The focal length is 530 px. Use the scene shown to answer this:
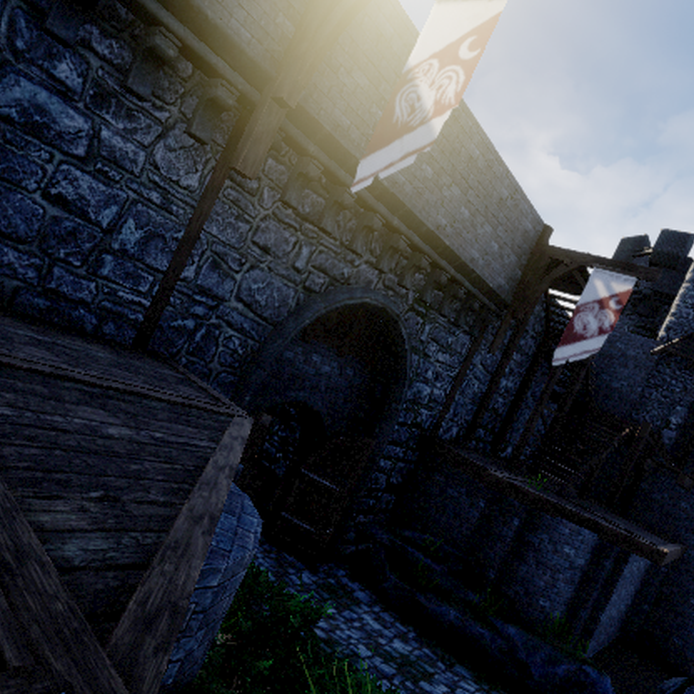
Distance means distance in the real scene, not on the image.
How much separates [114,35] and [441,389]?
11525 millimetres

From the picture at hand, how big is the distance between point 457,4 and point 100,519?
22.9ft

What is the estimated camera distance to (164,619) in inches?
91.5

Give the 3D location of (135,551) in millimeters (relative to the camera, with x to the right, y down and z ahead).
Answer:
(-1099, 1066, 2800)

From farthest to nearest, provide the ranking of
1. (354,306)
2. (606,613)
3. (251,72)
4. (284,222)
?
(606,613) > (354,306) > (284,222) > (251,72)

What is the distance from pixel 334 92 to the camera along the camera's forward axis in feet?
28.2

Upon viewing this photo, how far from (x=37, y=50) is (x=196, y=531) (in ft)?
19.4

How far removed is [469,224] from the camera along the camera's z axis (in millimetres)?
12618

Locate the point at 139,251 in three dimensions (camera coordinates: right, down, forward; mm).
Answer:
(-2984, -1382, 7709)

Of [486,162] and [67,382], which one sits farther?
[486,162]

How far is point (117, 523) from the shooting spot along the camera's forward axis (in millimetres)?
2993

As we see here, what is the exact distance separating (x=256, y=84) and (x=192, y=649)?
707 cm

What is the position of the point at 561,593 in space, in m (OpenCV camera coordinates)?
(5.59, 6.40, 13.86)

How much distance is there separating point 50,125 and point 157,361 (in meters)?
3.30

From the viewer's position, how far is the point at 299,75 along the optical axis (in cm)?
737

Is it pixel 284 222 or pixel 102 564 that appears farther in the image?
pixel 284 222

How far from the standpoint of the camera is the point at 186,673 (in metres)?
3.94

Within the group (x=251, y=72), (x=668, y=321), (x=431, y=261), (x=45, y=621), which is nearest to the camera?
(x=45, y=621)

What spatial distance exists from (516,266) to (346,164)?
7413 mm

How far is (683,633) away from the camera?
19024 millimetres

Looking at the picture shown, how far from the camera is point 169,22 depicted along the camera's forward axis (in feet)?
21.5

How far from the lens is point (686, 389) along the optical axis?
21.0 m

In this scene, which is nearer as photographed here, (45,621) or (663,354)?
(45,621)
